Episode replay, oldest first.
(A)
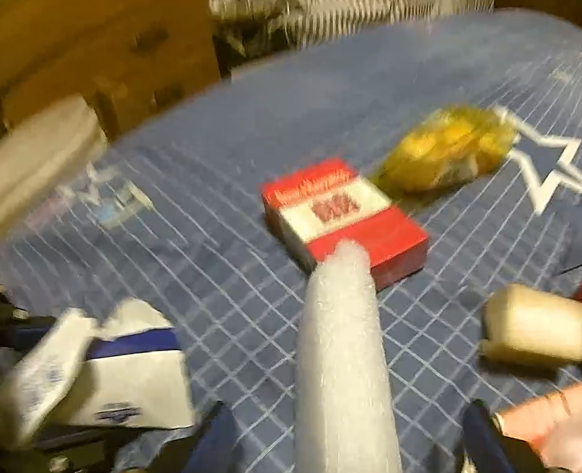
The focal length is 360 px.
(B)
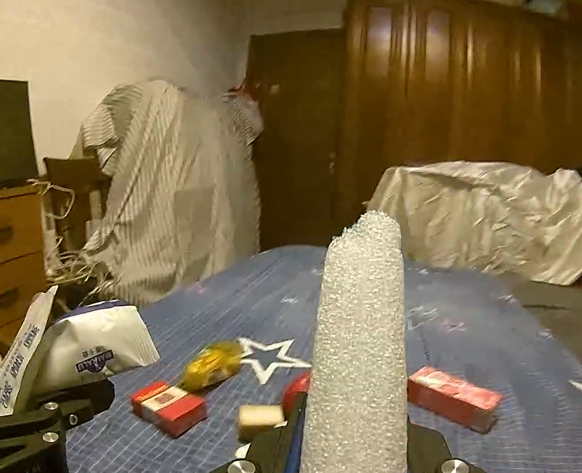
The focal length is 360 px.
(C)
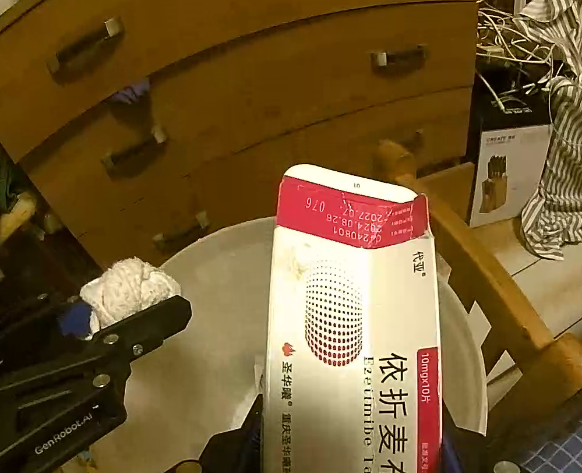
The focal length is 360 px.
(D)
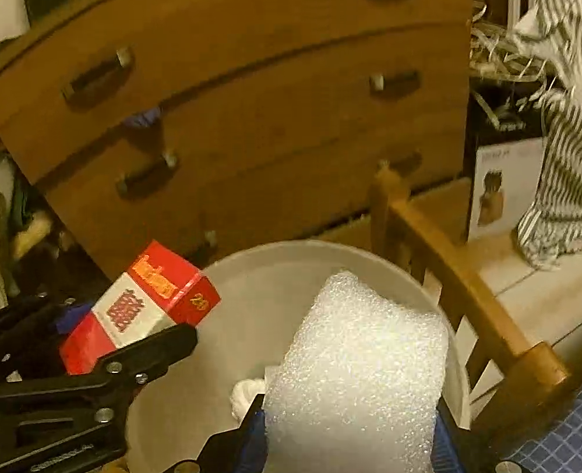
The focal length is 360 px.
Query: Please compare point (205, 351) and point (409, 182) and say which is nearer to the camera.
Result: point (205, 351)
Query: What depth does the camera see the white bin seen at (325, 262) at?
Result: about 0.287 m
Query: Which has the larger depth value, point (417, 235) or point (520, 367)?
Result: point (417, 235)
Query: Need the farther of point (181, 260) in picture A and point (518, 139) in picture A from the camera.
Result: point (518, 139) in picture A
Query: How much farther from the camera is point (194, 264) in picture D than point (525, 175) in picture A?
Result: 0.412 m
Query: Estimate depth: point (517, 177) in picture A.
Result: about 0.242 m
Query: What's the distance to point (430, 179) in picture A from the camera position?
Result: about 0.220 m
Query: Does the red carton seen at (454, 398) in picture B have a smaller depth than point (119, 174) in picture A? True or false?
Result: false
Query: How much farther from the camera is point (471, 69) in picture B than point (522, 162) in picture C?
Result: 1.149 m
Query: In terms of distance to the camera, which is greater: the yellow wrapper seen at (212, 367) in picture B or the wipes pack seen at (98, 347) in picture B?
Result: the yellow wrapper
